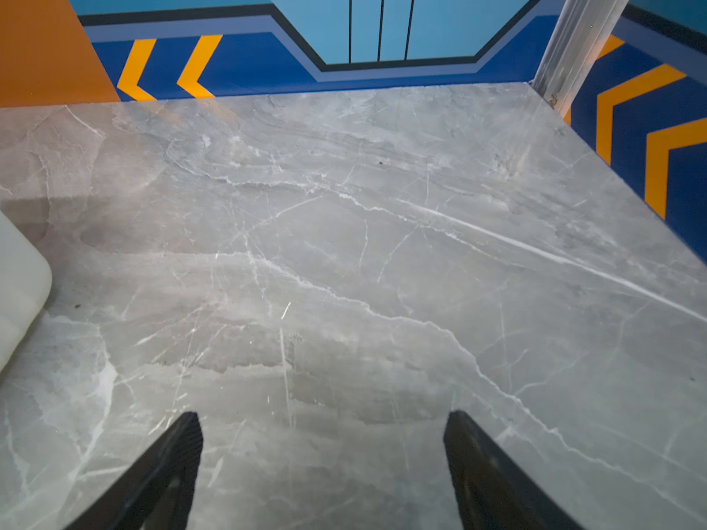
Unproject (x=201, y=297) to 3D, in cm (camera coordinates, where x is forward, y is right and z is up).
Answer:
(18.9, -10.1, -2.0)

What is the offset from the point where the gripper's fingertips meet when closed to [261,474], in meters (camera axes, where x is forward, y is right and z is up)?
(0.041, -0.034, -0.042)

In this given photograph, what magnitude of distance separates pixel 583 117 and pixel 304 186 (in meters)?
0.369

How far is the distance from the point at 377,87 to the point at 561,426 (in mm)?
403

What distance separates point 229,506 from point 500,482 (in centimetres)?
11.7

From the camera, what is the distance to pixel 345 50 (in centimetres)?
37.2

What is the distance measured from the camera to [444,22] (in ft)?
1.191

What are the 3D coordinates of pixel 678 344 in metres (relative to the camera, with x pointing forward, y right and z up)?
(0.182, 0.179, -0.041)

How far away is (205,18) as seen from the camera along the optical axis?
0.332 meters

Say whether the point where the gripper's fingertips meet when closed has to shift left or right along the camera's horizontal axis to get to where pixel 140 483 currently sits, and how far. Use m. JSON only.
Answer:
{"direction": "left", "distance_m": 0.038}

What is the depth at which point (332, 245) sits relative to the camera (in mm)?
219

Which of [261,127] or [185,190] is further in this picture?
[261,127]

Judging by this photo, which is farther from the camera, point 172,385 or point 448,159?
point 448,159

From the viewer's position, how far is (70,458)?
13.5 centimetres

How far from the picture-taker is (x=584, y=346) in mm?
179

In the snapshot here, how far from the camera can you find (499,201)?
0.822 feet

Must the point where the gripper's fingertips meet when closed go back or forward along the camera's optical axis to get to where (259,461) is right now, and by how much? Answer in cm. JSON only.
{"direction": "forward", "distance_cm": 4.4}

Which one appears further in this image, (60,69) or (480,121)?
(60,69)

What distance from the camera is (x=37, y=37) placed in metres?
0.324

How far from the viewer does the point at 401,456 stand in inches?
5.65

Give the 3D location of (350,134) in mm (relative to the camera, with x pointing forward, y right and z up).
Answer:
(309, -4, 128)

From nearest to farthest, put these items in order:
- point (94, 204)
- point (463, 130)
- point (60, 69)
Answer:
point (94, 204) → point (463, 130) → point (60, 69)

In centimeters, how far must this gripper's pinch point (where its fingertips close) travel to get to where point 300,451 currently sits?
6.1

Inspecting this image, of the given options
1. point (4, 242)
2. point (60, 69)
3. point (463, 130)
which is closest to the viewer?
point (4, 242)

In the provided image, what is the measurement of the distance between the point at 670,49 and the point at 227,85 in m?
0.473

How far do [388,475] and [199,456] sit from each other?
0.087 m

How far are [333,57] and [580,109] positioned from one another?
317mm
